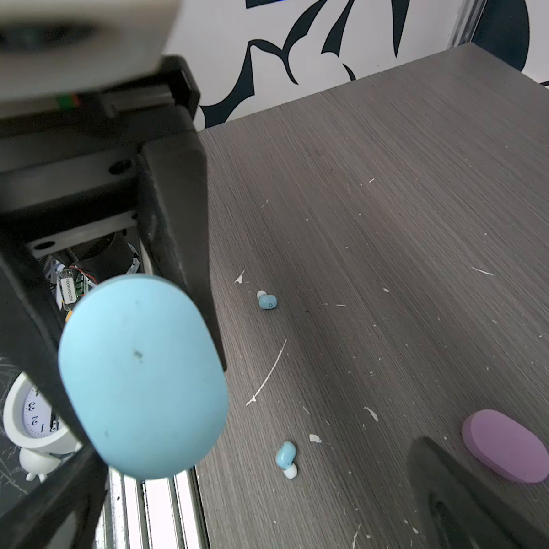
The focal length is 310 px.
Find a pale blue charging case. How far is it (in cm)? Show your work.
Pixel: (138, 359)
Endpoints: (103, 282), (184, 469)
Apparent size = √((184 − 103)² + (469 − 282)²) = 204 px
Actual size ≈ 6.1 cm
Depth = focal length × actual size ÷ apparent size = 310 × 6.1 ÷ 204 = 9.3 cm
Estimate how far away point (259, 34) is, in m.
0.550
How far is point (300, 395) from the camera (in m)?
0.313
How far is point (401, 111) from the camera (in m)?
0.540
